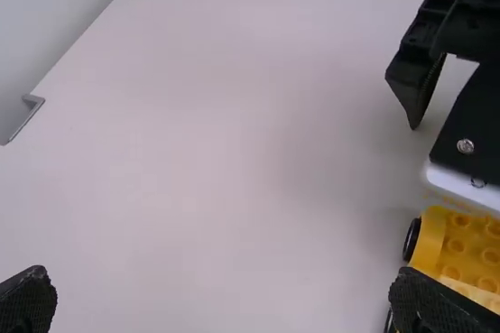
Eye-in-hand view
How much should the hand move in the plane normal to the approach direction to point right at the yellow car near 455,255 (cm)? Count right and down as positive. 12.8, 5.8
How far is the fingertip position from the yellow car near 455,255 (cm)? 16.0
